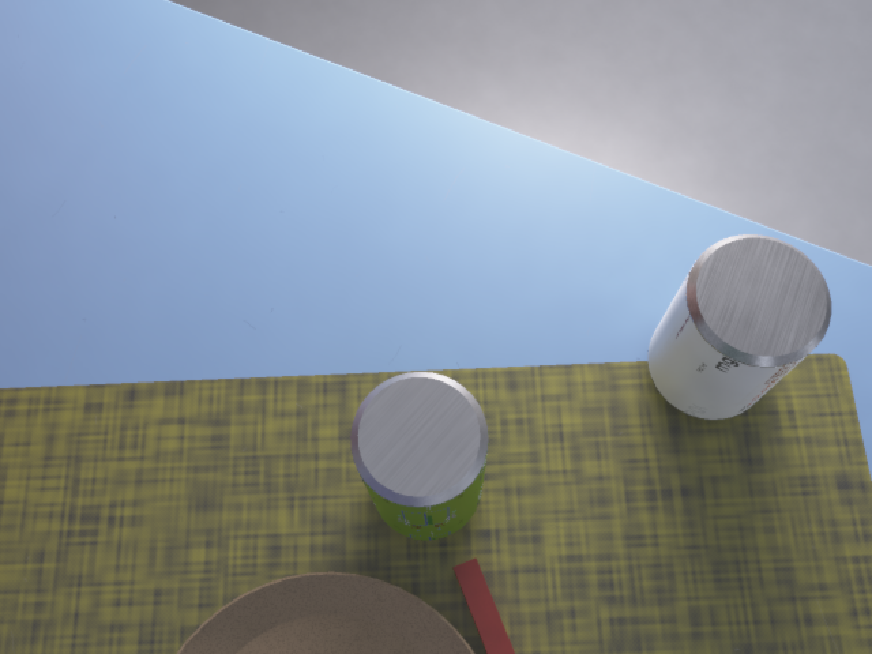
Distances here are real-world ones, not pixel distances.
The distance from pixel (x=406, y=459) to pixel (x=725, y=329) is 17.4 cm.
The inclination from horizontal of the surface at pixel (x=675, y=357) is 90°.
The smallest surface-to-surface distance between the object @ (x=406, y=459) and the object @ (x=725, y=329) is 12.0 cm.
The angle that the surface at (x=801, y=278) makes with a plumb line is 90°.
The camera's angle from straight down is 21°.
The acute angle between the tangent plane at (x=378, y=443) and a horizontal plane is 0°.
